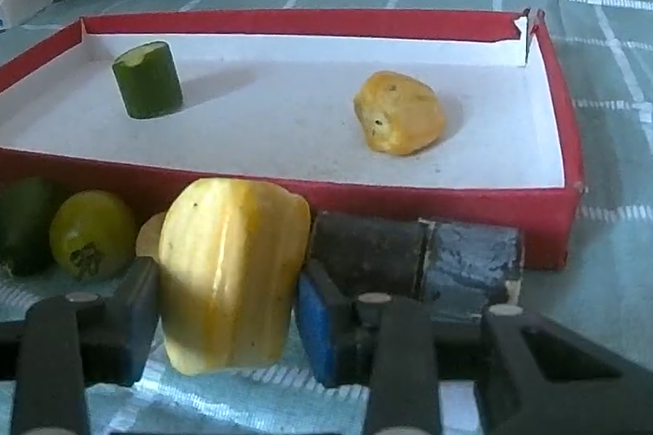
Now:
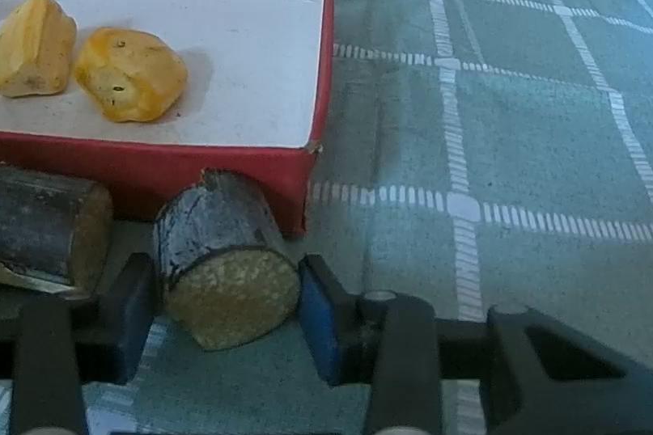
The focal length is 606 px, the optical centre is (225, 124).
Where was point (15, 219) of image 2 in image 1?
[368, 237]
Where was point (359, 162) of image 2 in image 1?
[596, 188]
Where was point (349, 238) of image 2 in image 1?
[604, 246]
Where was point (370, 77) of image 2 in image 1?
[584, 121]
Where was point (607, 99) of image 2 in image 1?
out of view
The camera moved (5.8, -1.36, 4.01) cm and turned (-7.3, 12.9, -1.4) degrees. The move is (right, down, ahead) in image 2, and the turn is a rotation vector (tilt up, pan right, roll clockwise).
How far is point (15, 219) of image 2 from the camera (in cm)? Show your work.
In image 1: (368, 237)
Lens distortion: too large to triangulate
Estimated depth: about 15.4 cm
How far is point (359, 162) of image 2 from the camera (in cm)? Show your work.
In image 1: (596, 188)
Lens distortion: too large to triangulate
Estimated depth: about 22.2 cm
